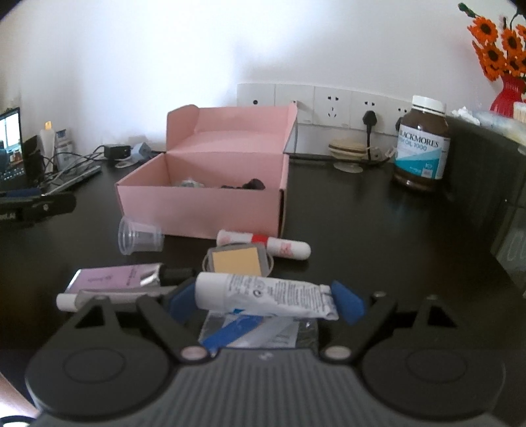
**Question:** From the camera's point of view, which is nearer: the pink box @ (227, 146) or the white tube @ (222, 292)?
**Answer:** The white tube is the nearer one.

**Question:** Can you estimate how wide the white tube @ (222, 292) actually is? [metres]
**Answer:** Around 0.020 metres across.

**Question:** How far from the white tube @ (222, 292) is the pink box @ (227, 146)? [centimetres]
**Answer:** About 25.9 centimetres.

